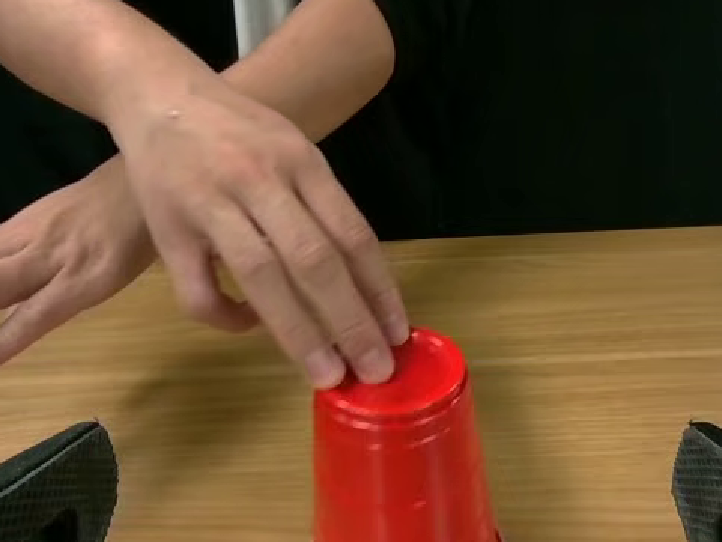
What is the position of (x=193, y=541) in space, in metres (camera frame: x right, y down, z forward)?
(-0.086, 0.139, 0.311)

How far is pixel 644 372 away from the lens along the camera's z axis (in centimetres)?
39.5

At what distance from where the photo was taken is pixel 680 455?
0.093 meters

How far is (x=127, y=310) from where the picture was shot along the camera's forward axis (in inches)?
21.53

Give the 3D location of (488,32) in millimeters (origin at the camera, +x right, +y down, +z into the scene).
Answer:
(159, -299, 709)

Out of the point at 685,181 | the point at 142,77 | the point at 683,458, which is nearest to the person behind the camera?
the point at 683,458

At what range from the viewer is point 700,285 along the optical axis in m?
0.492

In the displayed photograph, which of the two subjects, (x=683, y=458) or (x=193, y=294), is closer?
(x=683, y=458)

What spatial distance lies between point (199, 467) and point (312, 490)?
73 mm

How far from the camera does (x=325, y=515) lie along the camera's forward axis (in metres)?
0.248

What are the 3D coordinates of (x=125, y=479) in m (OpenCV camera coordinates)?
(-0.138, 0.123, 0.356)

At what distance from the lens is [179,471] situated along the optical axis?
14.08 inches

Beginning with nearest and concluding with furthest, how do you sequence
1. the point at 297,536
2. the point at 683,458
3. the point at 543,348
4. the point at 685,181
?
the point at 683,458, the point at 297,536, the point at 543,348, the point at 685,181

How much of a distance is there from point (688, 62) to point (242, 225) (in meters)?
0.794

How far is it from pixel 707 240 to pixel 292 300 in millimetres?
507

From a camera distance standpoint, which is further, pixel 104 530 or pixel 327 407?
pixel 327 407

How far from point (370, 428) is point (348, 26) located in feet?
0.858

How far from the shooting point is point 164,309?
543 mm

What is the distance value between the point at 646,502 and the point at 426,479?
14.9 cm

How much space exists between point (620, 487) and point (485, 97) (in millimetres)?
549

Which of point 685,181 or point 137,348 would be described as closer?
point 137,348

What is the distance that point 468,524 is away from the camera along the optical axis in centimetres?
24.3

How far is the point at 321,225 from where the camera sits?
9.62 inches
